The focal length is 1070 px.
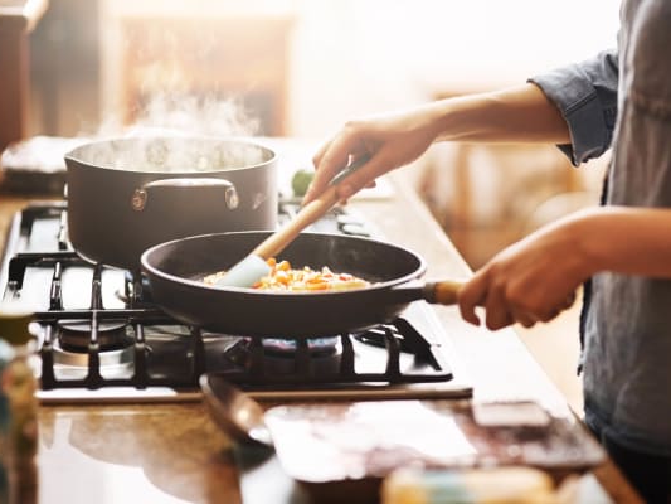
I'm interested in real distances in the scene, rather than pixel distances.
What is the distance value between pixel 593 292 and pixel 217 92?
3049 mm

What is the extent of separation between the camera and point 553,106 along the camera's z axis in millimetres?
1553

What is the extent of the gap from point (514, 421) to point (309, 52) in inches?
177

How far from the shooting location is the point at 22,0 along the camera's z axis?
2410 millimetres

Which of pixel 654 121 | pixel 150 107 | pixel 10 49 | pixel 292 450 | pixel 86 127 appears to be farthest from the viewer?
pixel 86 127

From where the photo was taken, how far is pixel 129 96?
190 inches

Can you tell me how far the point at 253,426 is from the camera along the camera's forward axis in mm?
1100

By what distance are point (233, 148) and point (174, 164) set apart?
11cm

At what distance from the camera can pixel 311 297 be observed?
1.20 meters

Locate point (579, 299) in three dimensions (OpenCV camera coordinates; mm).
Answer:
(1109, 214, 4892)

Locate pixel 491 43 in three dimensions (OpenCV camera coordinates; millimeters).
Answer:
(764, -1019, 5262)

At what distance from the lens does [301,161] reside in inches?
101

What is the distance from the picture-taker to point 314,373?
1.31m

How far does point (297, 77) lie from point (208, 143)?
374 centimetres

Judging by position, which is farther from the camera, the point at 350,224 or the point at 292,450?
the point at 350,224

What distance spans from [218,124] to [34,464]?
46.8 inches

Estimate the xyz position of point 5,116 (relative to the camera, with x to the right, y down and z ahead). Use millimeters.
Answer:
(-848, -348, 2748)

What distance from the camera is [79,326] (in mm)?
1432

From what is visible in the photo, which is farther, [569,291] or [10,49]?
[10,49]

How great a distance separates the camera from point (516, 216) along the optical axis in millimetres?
5244

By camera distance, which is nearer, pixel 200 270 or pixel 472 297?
pixel 472 297

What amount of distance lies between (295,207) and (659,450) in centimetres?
106

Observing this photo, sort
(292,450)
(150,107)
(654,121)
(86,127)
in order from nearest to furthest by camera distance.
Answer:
1. (292,450)
2. (654,121)
3. (150,107)
4. (86,127)
